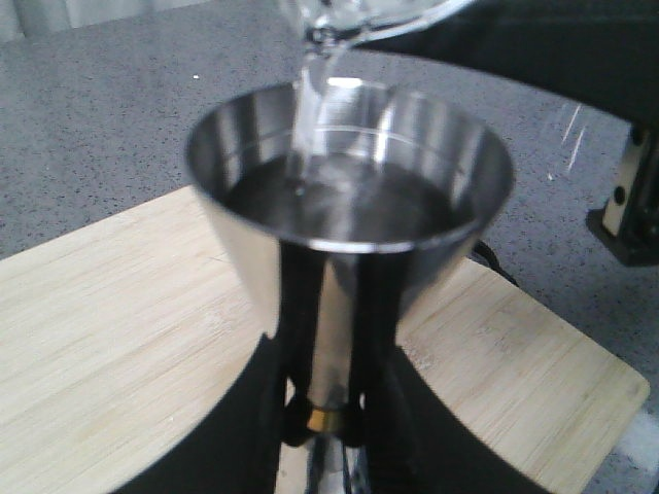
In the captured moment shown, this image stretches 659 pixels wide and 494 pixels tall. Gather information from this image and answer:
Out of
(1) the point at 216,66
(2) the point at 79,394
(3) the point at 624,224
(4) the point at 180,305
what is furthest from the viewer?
(1) the point at 216,66

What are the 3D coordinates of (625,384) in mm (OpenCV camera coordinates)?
(148, 79, 256)

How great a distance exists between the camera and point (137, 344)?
251 millimetres

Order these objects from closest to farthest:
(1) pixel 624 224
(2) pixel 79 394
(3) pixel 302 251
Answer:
(3) pixel 302 251 → (1) pixel 624 224 → (2) pixel 79 394

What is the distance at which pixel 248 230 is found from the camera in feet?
0.228

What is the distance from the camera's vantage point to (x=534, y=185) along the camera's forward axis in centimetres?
40.7

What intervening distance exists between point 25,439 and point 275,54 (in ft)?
1.437

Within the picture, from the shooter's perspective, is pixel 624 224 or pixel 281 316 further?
pixel 624 224

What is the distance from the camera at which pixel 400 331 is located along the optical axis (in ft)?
0.880

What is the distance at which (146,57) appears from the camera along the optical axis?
0.515 metres

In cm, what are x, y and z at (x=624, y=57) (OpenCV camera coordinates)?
(4.6, -2.6, 7.9)

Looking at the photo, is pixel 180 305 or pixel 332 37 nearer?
pixel 332 37

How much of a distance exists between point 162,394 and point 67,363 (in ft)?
0.160

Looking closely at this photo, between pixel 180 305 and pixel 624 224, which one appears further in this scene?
pixel 180 305

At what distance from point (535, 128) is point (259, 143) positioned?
1.415ft

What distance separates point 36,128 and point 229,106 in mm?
380

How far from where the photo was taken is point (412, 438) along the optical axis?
7.3 cm

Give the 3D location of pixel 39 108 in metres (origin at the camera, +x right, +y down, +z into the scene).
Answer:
(-0.243, -0.098, 0.429)

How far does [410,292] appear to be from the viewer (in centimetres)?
7.6

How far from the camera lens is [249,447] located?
0.070m

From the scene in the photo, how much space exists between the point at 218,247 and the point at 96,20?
0.401 meters

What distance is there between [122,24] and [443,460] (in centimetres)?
61.1

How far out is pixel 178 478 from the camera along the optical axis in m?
0.062
